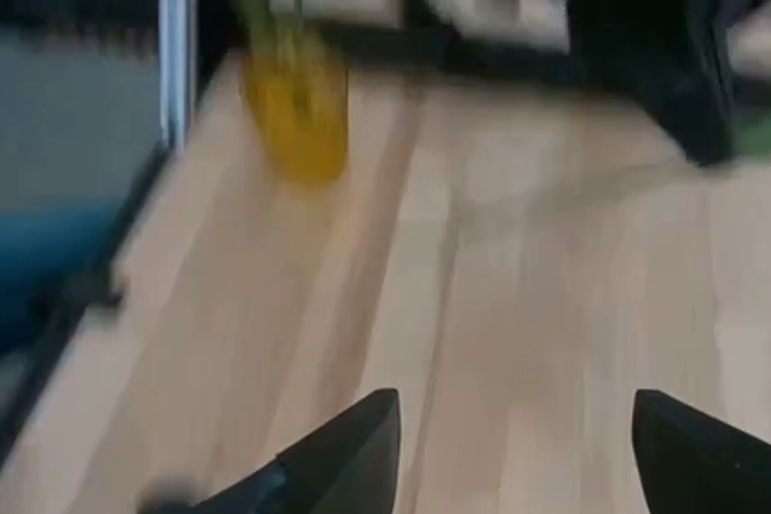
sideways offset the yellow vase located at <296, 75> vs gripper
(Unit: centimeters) Left 12.5 cm.
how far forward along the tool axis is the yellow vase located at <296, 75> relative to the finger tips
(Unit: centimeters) About 30.8 cm.
